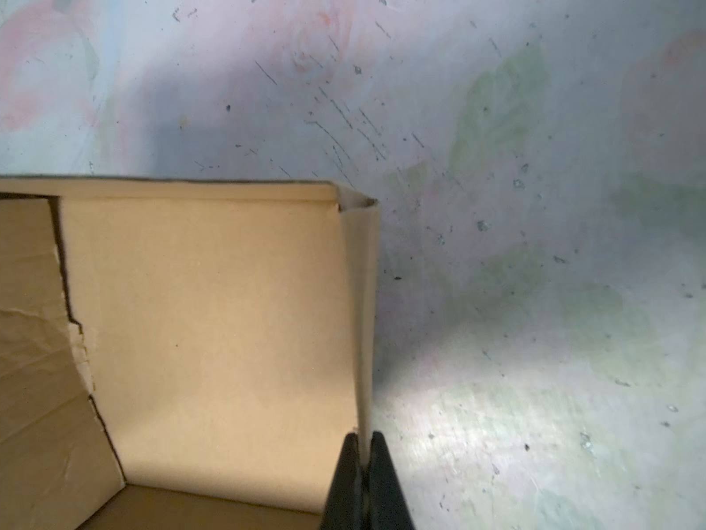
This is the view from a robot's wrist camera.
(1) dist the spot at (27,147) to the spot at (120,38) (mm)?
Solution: Approx. 117mm.
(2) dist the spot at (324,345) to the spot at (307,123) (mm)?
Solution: Approx. 103mm.
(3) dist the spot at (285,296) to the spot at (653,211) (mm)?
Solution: Approx. 144mm.
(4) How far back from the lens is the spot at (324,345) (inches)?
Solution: Approx. 5in.
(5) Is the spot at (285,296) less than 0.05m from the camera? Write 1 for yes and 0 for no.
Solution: 0
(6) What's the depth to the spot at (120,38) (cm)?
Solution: Approx. 20cm.
